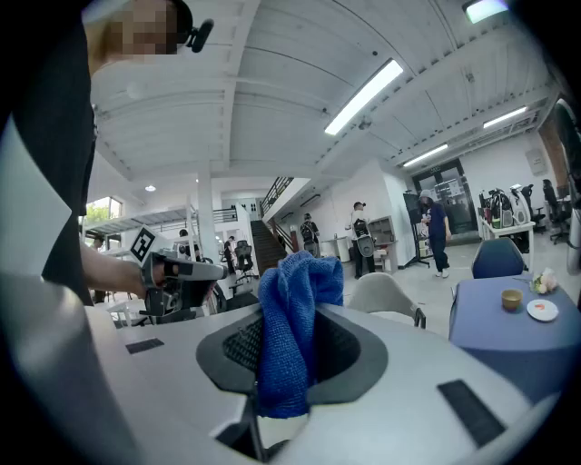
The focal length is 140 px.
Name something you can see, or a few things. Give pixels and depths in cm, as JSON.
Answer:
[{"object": "chair", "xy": [386, 295], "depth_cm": 80.9}]

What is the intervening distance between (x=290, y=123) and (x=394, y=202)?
9.908 feet

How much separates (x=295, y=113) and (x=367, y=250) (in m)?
2.896

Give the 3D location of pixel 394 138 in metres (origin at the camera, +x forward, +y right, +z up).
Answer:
(2.310, 2.273, 2.186)

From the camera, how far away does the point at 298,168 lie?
119.47 inches

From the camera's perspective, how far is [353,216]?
9.834 feet

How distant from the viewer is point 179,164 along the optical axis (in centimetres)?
196.3

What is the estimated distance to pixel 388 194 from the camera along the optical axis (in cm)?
294.3

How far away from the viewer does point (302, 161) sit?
2984mm

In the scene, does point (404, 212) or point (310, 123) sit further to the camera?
point (404, 212)

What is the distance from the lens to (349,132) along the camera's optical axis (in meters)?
2.158

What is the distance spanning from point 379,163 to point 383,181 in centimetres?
51.9

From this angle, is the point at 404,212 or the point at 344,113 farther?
the point at 404,212

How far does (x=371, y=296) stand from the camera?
34.19 inches

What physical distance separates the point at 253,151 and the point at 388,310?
2.988 m

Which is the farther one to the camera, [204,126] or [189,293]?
[204,126]

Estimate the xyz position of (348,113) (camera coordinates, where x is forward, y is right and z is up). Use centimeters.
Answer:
(129.5, 66.3, 148.6)

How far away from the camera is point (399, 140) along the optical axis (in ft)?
7.738
